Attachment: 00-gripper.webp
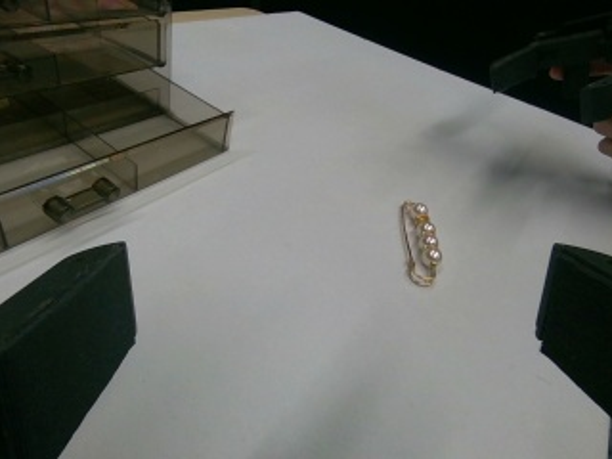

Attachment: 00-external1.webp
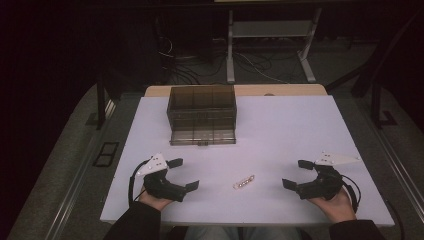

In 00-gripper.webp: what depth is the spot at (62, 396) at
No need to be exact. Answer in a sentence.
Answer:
I'd say 6 cm.
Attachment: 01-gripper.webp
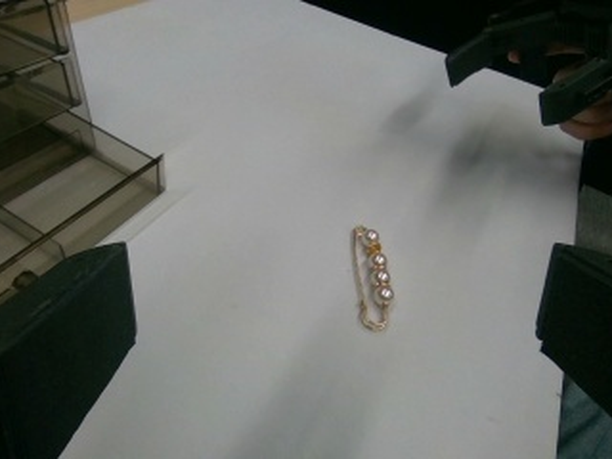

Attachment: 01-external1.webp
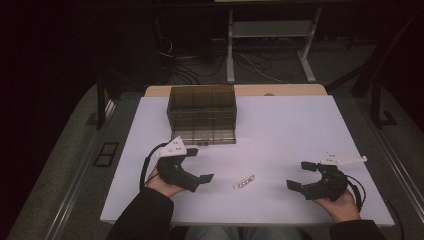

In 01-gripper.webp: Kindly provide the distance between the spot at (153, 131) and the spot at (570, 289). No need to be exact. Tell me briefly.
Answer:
Around 30 cm, point to point.
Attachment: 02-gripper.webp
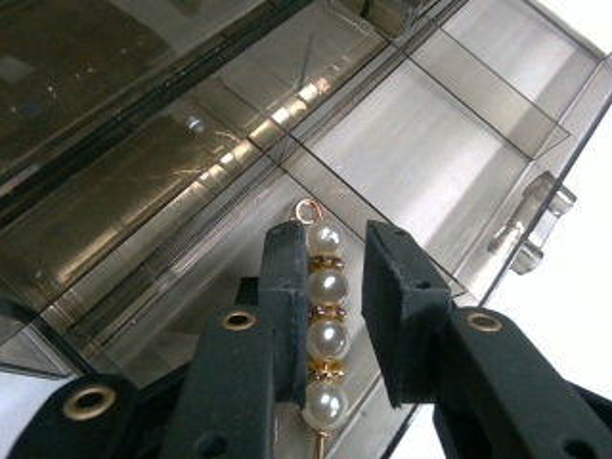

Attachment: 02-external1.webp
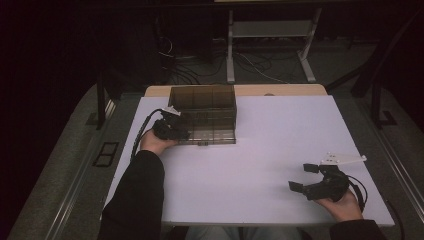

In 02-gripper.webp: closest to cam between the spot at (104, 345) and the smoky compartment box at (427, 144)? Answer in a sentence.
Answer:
The spot at (104, 345) is closer to the camera.
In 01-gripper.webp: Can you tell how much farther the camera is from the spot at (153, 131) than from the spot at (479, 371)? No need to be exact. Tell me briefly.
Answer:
Just about 9 cm.
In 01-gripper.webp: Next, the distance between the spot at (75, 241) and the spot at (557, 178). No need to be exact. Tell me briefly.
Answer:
Straight line: 38 cm.
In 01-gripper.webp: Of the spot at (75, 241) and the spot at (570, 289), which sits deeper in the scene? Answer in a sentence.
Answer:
The more distant is the spot at (75, 241).
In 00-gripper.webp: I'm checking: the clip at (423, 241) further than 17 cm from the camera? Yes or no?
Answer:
Yes
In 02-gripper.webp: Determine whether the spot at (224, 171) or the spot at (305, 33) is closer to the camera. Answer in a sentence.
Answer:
The closer one is the spot at (224, 171).
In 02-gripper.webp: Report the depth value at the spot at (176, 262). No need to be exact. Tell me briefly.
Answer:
About 12 cm from the camera.
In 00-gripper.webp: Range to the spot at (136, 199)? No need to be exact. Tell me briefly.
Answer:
Approximately 23 cm.
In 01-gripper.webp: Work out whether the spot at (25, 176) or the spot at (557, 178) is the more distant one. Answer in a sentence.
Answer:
The spot at (557, 178) sits farther back.
